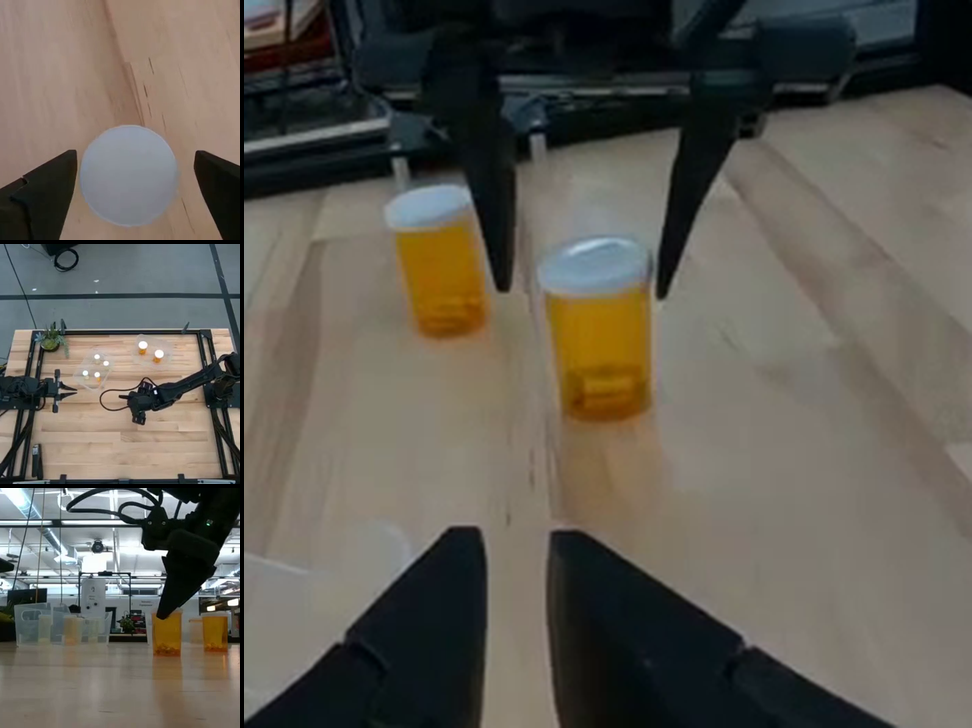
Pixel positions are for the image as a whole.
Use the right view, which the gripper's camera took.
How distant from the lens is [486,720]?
0.823 feet

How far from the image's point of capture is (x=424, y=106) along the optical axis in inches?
13.50

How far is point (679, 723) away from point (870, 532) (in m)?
0.265

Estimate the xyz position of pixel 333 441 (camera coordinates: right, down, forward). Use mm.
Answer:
(-121, 34, 381)

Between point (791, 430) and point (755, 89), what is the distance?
5.07 inches

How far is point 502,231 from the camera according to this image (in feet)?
1.190

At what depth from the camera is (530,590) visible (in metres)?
0.297

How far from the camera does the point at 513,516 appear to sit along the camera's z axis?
331 millimetres

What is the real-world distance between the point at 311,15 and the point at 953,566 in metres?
2.197

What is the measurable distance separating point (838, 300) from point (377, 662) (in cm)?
41.4

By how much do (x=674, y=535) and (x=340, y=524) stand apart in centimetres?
12.6

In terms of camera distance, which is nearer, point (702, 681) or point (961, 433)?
point (702, 681)

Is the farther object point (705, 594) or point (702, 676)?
point (705, 594)

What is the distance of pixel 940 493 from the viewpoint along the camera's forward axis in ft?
1.085

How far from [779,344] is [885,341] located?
44 millimetres

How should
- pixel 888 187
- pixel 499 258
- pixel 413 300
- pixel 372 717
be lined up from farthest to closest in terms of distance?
pixel 888 187 > pixel 413 300 > pixel 499 258 > pixel 372 717

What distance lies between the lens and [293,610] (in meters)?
0.292

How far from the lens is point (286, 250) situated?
590mm

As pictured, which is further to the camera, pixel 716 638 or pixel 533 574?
pixel 533 574

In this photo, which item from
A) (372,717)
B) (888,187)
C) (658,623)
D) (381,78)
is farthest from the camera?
(888,187)

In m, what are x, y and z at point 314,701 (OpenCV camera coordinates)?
(-0.021, 0.024, 0.061)

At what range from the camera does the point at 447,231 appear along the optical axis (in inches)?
17.00

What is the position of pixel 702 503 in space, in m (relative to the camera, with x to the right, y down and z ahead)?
(0.032, 0.050, 0.333)
